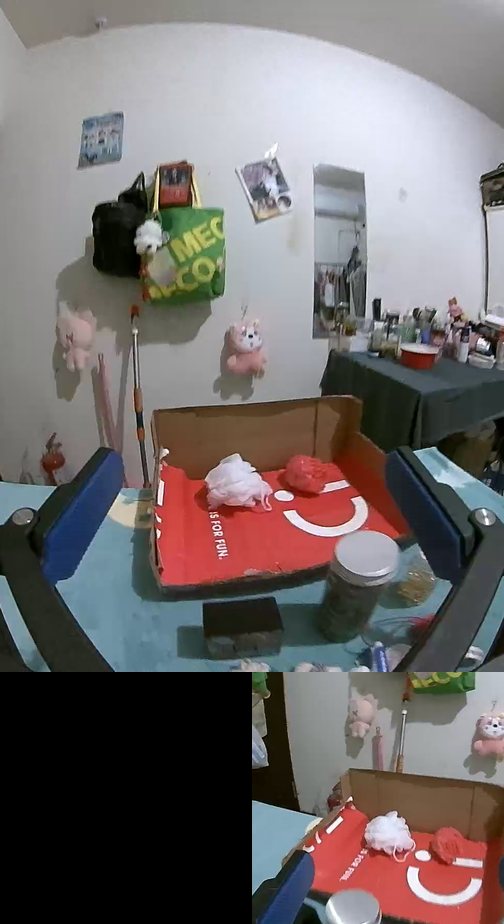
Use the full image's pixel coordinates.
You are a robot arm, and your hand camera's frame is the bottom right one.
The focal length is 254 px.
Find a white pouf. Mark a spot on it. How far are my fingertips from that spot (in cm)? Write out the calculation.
Where the fingertips would meet: pixel (406, 854), depth ≈ 12.9 cm
White pouf: pixel (387, 831), depth ≈ 48.1 cm
Forward = object depth − fingertip depth = 48.1 − 12.9 = 35.2 cm
Right of the fingertips ≈ -3.4 cm
Down from the fingertips ≈ 5.3 cm
Distance = √(forward² + right² + down²) = √(35.2² + (-3.4)² + 5.3²) = 35.8 cm
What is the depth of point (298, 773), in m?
1.87
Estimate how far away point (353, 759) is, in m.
1.64
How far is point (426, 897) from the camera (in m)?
0.39
